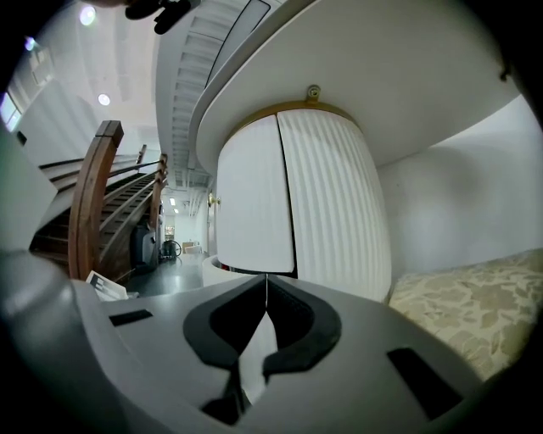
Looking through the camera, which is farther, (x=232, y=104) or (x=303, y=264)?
(x=232, y=104)

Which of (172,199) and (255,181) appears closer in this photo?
(255,181)

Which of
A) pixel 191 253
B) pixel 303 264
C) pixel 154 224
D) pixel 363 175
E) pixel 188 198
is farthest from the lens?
pixel 188 198

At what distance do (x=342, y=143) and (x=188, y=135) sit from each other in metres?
0.300

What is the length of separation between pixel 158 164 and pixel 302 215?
3259 millimetres

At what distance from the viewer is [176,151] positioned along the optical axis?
253.1 centimetres

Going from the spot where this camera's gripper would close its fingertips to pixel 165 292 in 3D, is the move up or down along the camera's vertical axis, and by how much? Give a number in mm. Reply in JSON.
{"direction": "down", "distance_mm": 738}

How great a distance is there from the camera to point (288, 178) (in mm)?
150

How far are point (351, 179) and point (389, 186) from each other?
15.61 inches

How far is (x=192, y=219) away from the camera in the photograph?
351.0 cm

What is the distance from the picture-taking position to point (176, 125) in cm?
183.8

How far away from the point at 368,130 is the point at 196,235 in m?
4.132

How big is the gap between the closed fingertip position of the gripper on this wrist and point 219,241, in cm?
13.0

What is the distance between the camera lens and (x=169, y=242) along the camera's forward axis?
2.797 meters

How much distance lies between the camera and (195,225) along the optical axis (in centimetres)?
351.8

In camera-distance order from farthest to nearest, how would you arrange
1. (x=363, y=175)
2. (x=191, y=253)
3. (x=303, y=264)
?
(x=191, y=253), (x=363, y=175), (x=303, y=264)

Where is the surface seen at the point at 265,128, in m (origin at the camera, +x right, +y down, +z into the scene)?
(-0.006, -0.126, 0.168)

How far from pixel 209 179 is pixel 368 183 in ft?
13.691

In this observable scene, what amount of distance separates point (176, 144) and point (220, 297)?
3480 millimetres

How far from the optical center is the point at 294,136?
6.15 inches

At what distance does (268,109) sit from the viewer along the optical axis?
17.4cm

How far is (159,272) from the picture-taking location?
60.35 inches

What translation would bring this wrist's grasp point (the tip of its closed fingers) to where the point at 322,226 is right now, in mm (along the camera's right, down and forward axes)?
(66, -39, 31)

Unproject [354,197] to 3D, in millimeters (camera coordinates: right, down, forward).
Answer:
(105, -20, 144)

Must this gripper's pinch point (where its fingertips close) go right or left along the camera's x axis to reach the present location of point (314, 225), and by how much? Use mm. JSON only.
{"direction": "right", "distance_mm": 56}

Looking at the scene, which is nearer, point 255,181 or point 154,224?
point 255,181

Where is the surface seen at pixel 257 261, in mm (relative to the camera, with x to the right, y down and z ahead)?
(-16, 58, 150)
